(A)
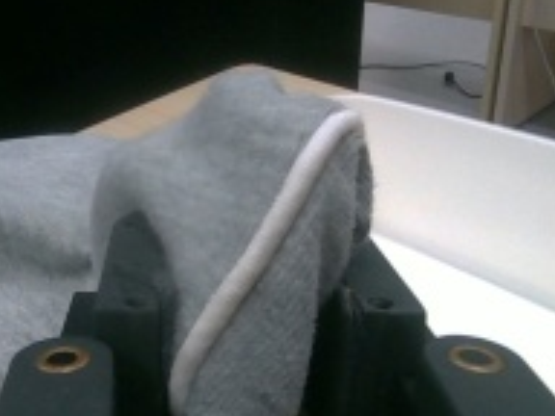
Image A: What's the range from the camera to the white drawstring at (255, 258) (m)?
0.081 m
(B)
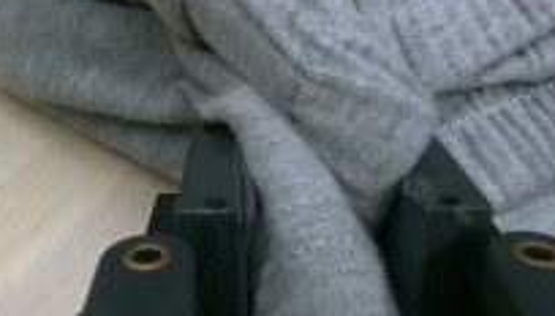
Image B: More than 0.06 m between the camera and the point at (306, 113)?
yes
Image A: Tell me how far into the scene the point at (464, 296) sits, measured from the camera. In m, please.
0.397 m
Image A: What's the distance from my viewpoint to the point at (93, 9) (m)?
1.187 m
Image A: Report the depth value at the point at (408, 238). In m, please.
0.437 m
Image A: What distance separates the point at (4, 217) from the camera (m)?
0.145 m
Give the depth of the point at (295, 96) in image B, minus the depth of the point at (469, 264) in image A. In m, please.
-0.322 m
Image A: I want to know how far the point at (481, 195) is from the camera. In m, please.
0.399 m
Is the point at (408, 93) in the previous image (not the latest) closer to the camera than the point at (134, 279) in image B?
no
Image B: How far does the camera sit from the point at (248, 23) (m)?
0.092 m
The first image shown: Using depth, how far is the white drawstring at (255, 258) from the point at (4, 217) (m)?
0.090 m
